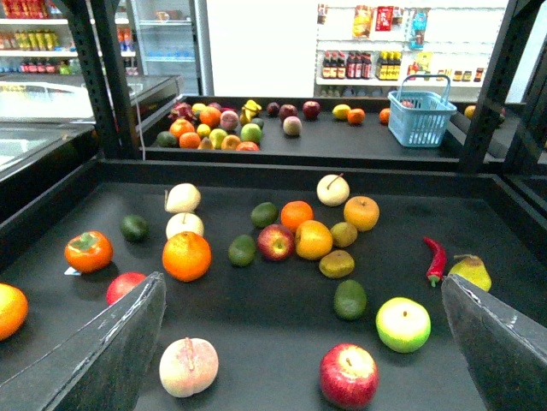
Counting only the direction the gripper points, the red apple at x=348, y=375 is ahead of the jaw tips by two hundred six millimetres.
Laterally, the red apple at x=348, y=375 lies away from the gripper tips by ninety-one millimetres right.
